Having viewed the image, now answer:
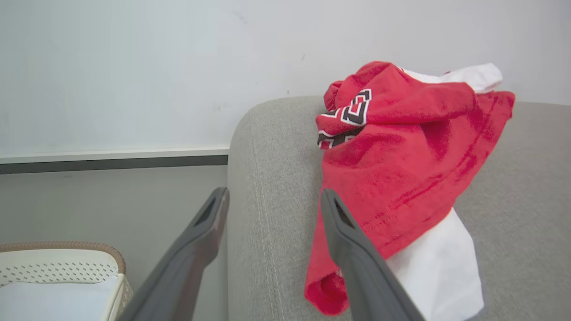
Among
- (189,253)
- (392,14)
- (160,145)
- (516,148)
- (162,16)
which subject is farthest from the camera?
(160,145)

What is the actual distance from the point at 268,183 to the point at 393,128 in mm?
142

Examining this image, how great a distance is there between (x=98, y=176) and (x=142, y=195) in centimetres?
18.4

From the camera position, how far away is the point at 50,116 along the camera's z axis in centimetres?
59.5

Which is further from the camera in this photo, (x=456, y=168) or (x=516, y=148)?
(x=516, y=148)

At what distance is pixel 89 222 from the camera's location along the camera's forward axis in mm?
569

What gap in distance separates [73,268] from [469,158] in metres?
0.608

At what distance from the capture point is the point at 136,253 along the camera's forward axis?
0.518 metres

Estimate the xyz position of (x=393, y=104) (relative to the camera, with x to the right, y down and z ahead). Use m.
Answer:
(0.095, -0.050, 0.212)

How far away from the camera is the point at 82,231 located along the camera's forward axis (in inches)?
21.52

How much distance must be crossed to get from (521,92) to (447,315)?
103.0cm

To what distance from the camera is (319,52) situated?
0.631 meters

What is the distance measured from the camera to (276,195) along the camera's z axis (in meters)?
0.253

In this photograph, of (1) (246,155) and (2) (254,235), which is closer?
(2) (254,235)

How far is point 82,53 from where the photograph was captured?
53.0cm

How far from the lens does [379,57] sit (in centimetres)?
66.3

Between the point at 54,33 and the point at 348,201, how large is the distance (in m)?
0.720

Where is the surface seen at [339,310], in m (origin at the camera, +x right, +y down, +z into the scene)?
(0.036, 0.099, 0.147)

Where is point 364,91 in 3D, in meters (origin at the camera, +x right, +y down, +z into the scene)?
(0.079, -0.069, 0.244)

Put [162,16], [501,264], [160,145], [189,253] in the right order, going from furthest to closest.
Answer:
[160,145], [162,16], [501,264], [189,253]

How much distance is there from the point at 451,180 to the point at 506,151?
0.188 m

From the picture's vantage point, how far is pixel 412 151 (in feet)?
0.582

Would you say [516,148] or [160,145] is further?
[160,145]
